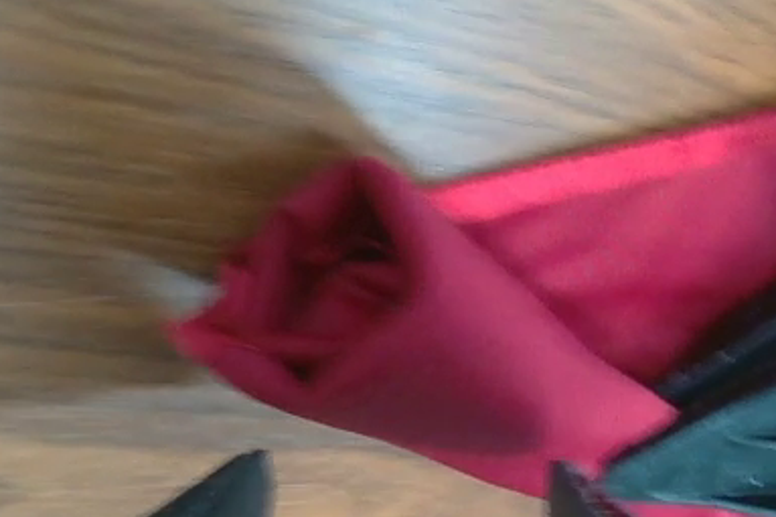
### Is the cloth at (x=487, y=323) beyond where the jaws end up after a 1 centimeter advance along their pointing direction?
Yes

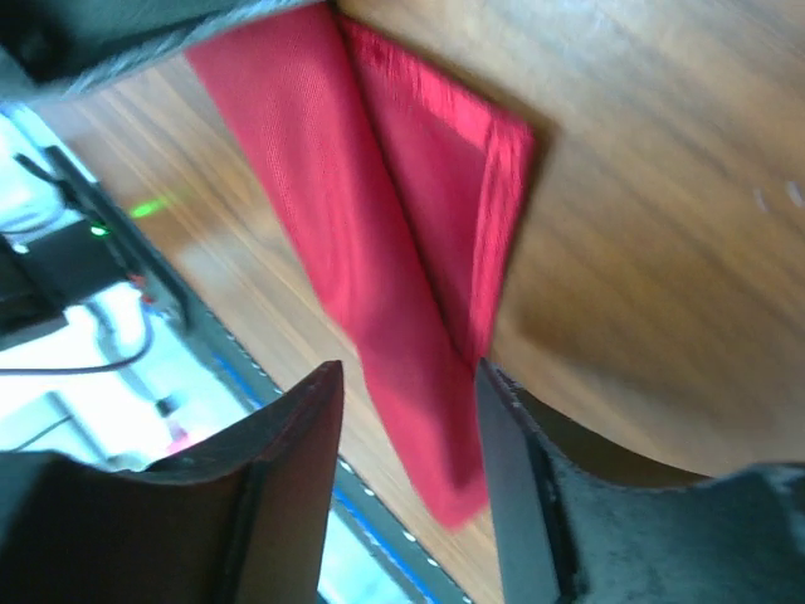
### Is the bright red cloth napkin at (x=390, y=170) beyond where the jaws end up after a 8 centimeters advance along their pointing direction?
No

